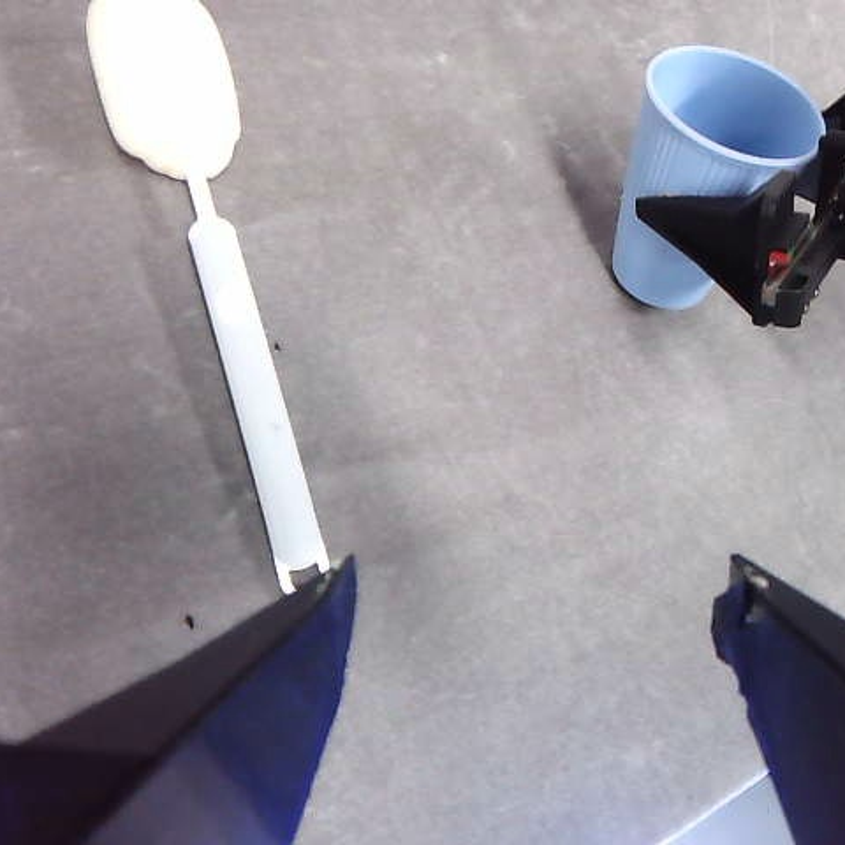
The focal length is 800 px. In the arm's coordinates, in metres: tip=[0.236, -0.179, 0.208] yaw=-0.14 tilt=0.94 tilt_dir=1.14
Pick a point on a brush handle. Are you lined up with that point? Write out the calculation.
Brush handle: pixel (249, 370)
Going straight down, the gripper lands at: (348, 751)
Offset right in the picture ~ -0.059 m
Offset up in the picture ~ 0.140 m
Picture right, in the arm's axes = (cos(yaw), sin(yaw)) = (cos(-0.14), sin(-0.14)) = (0.990, -0.140)
Picture up, in the arm's axes = (-sin(yaw), cos(yaw)) = (0.140, 0.990)
Move = offset right * picture right + offset up * picture up = -0.059 * (0.990, -0.140) + 0.140 * (0.140, 0.990) = (-0.039, 0.147) m
Target = tip + move = (0.236, -0.179) + (-0.039, 0.147) = (0.197, -0.032) m
Length of the move = sqrt((-0.039)**2 + 0.147**2) = 0.152 m
Lined up (within 0.02 m)? 0.152 >= 0.02, so no
